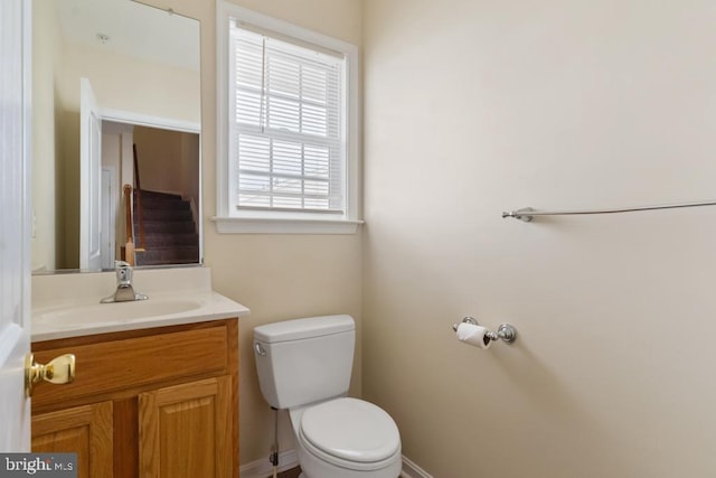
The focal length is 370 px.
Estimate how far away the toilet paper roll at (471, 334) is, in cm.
133.6
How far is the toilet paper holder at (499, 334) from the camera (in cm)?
134.1
